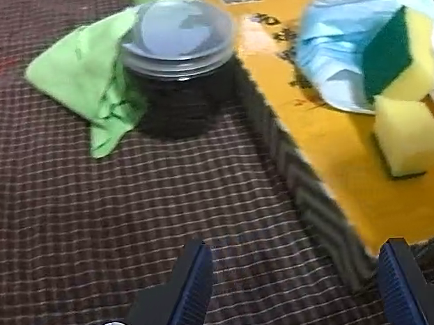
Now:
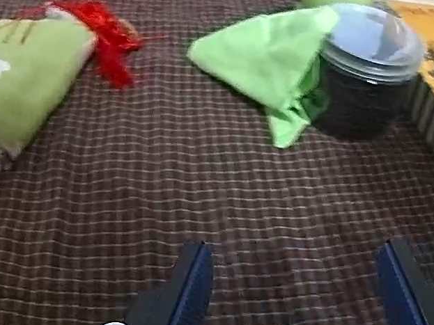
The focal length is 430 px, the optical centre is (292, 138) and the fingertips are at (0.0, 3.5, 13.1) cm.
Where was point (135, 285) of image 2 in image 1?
out of view
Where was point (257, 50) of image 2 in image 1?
[74, 63]
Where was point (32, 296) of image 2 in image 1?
out of view
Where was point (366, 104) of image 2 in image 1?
[181, 101]
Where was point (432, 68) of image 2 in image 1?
[283, 49]
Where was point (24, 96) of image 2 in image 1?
out of view
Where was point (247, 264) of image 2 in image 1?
[51, 278]
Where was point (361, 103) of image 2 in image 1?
[175, 101]
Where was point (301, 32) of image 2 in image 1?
[106, 39]
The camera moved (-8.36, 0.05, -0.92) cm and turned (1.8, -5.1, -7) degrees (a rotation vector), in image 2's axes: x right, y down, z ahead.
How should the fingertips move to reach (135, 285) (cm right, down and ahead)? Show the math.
Same point in image 1: out of view, so can't triangulate
Depth ≈ 16.5 cm
Right of the camera ≈ -6.6 cm
Down from the camera ≈ 6.2 cm
Offset = (right, down, depth) - fingertips = (-6.6, 6.2, 16.5) - (0.0, 3.5, 13.1) = (-6.6, 2.7, 3.4) cm
Between the fingers? no
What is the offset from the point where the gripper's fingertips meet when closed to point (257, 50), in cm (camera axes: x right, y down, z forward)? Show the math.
Same point in image 1: (74, 63)
Lens distortion: too large to triangulate
Depth ≈ 25.2 cm
Right of the camera ≈ -2.1 cm
Down from the camera ≈ -5.3 cm
Offset = (right, down, depth) - fingertips = (-2.1, -5.3, 25.2) - (0.0, 3.5, 13.1) = (-2.1, -8.8, 12.1) cm
Between the fingers? no
